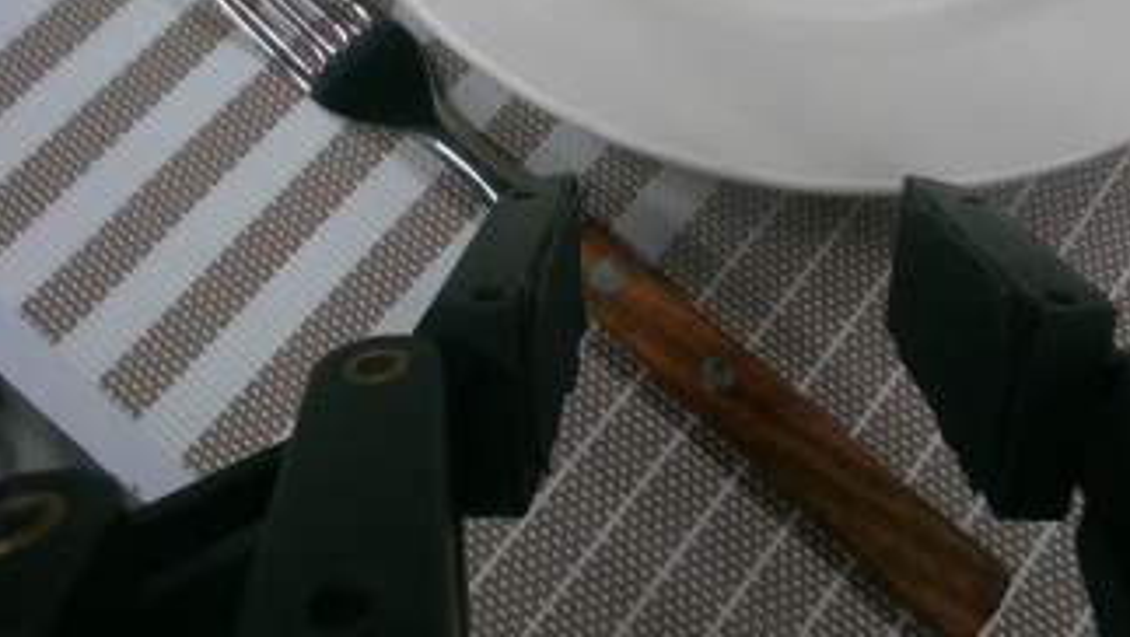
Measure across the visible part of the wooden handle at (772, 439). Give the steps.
Real span ≈ 1.5 cm
Endpoints: (753, 463), (805, 401)
Span in pixels = √((805 − 753)² + (463 − 401)²) = 81 px
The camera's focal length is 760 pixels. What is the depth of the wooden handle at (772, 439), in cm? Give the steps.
Depth = focal length × real span ÷ span in pixels = 760 × 1.5 ÷ 81 = 14.1 cm
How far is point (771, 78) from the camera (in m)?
0.131
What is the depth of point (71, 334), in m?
0.146
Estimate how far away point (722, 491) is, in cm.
14.2
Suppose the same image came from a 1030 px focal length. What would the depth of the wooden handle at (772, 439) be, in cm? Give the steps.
Depth = focal length × real span ÷ span in pixels = 1030 × 1.5 ÷ 81 = 19.1 cm
